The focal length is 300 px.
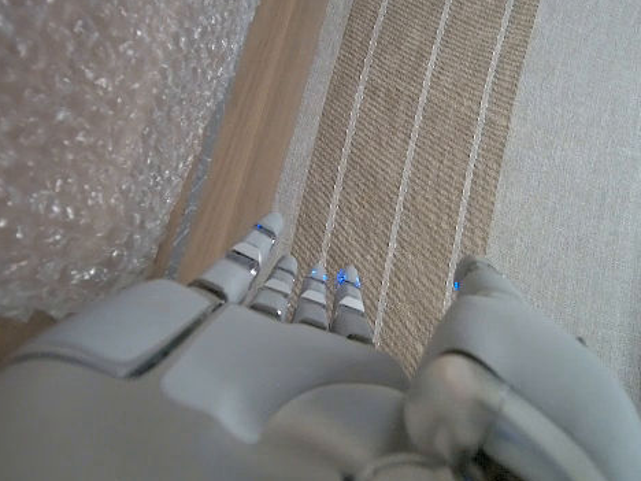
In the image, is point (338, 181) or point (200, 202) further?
point (338, 181)

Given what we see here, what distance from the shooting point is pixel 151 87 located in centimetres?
16.3

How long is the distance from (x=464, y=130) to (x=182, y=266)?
19.21 inches

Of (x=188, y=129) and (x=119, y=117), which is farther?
(x=188, y=129)

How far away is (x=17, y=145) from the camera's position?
108 millimetres

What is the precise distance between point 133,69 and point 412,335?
1.514ft

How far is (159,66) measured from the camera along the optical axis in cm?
16.4

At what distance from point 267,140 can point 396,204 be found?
232 mm

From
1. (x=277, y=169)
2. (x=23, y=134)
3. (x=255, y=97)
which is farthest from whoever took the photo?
(x=277, y=169)

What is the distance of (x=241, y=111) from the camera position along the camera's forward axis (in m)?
0.287

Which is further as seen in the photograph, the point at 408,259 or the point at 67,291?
the point at 408,259

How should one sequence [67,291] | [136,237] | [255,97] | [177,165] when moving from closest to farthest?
[67,291] < [136,237] < [177,165] < [255,97]

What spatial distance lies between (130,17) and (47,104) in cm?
5.3

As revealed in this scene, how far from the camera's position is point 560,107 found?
51.8cm

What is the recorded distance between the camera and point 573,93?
521 mm

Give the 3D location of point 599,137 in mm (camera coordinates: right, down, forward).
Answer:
(510, -174, 512)

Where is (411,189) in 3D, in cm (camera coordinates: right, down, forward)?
(15.7, -7.9, 50.6)

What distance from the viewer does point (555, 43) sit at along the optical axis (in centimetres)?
53.1

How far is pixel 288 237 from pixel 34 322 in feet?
1.242

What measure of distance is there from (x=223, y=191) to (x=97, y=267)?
0.155 m

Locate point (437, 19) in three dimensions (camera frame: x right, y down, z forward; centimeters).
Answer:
(21.1, -36.2, 53.6)

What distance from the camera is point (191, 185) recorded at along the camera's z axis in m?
0.227

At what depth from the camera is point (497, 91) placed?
0.521 metres
